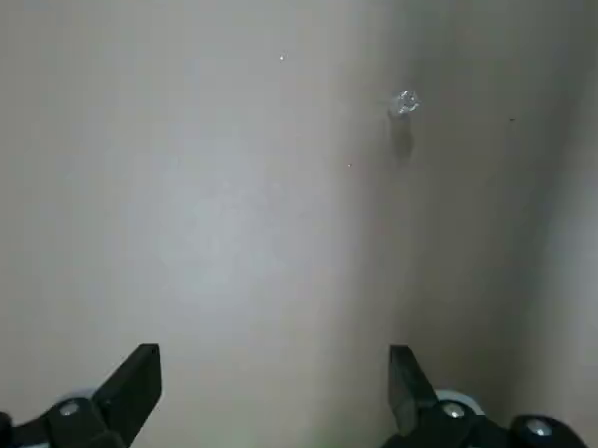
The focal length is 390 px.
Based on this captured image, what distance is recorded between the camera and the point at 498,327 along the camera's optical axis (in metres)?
0.612

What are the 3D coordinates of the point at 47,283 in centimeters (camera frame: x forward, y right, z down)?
(60.5, -39.6, 9.4)

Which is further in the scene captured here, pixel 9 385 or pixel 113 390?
pixel 9 385

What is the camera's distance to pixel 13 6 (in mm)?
520

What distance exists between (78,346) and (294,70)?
55.1cm

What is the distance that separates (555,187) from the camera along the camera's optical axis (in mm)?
563

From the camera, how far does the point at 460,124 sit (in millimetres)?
545

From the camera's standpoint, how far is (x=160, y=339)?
0.623 metres

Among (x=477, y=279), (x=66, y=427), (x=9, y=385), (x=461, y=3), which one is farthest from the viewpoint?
(x=9, y=385)

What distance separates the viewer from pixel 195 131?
1.812ft

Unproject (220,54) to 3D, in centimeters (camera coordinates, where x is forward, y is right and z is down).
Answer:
(53.0, -10.8, -23.3)

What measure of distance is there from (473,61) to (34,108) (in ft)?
2.030

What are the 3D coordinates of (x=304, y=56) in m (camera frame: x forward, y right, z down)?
(0.529, 0.007, -0.229)

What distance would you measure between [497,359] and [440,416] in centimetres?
62.7

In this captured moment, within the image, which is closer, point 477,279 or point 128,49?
point 128,49

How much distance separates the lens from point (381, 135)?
550 millimetres

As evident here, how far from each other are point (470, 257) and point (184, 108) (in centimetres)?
47.5

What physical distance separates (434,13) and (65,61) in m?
0.509

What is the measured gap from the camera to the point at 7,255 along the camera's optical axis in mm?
595

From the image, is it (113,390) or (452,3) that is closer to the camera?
(113,390)

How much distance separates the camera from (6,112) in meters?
0.549

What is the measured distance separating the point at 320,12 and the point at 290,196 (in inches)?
9.93

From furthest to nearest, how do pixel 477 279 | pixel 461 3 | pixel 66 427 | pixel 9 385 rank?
pixel 9 385, pixel 477 279, pixel 461 3, pixel 66 427
